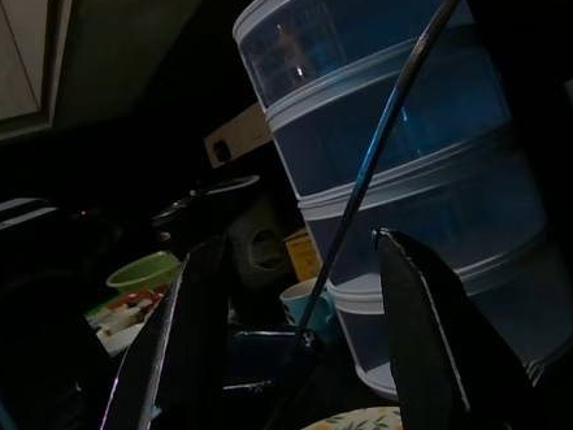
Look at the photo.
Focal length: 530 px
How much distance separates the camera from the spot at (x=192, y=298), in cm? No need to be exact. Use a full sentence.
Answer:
The spot at (x=192, y=298) sits 8 centimeters from the camera.
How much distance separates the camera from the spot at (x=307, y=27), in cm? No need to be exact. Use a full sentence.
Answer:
The spot at (x=307, y=27) sits 47 centimeters from the camera.
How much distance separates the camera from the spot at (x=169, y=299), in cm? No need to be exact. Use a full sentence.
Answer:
The spot at (x=169, y=299) sits 8 centimeters from the camera.
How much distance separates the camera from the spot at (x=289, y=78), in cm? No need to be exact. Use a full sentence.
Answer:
The spot at (x=289, y=78) sits 51 centimeters from the camera.
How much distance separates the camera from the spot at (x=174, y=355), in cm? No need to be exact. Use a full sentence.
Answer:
The spot at (x=174, y=355) sits 7 centimeters from the camera.
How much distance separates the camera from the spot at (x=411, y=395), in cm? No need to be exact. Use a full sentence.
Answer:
The spot at (x=411, y=395) sits 8 centimeters from the camera.
